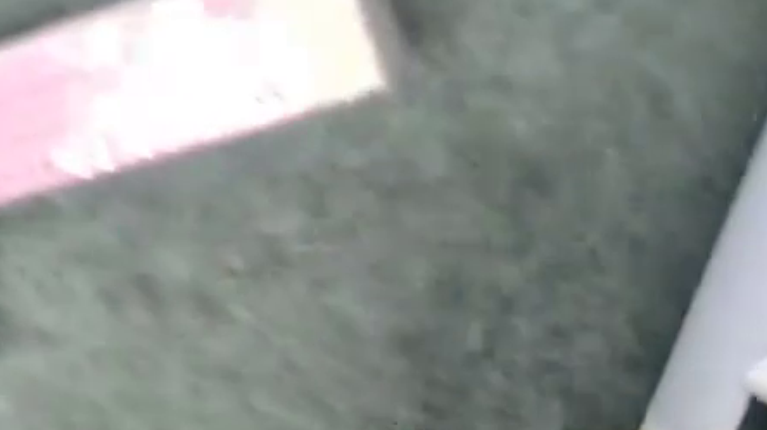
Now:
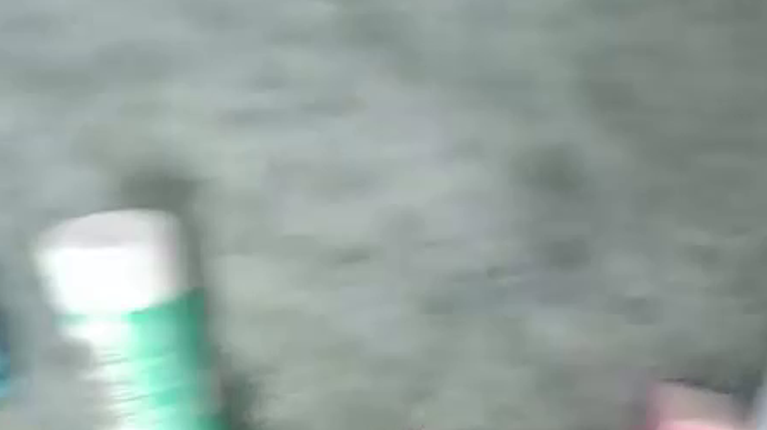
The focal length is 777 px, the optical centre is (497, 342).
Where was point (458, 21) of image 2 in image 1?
out of view
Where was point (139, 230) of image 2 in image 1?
out of view
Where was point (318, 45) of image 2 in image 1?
out of view
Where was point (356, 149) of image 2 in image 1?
out of view
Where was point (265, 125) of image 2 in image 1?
out of view
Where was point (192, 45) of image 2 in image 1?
out of view
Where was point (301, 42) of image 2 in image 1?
out of view
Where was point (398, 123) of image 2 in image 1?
out of view
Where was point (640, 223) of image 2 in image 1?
out of view
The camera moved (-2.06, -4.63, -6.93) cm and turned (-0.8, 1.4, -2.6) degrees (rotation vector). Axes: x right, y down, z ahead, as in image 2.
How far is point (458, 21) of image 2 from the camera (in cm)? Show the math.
Same point in image 1: out of view, so can't triangulate
Depth by eye ≈ 13.3 cm
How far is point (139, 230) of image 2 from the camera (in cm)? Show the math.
Same point in image 1: out of view, so can't triangulate
Depth by eye ≈ 15.0 cm
